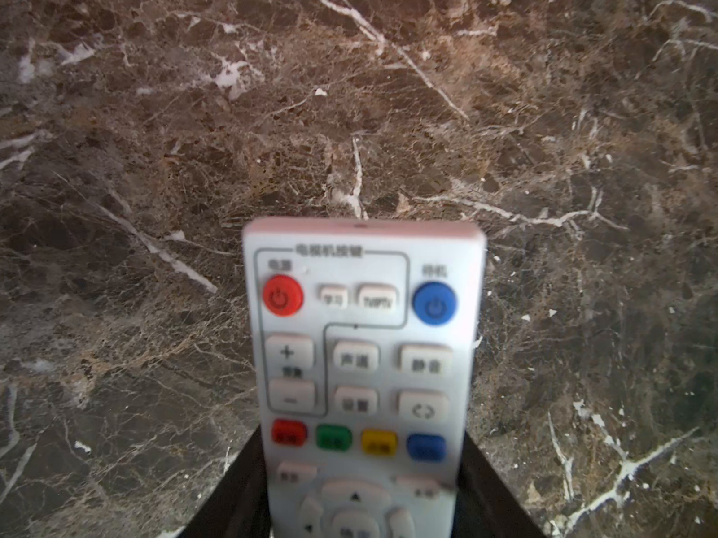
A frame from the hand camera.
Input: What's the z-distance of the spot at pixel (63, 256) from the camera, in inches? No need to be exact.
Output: 7 in
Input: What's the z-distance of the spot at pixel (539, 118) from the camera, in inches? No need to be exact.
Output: 11 in
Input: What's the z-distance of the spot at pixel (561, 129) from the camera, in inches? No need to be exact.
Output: 11 in
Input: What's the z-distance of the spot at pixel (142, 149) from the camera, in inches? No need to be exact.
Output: 8 in
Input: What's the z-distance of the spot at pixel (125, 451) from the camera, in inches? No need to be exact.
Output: 7 in
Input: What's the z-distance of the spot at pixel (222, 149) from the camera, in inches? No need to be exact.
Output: 8 in
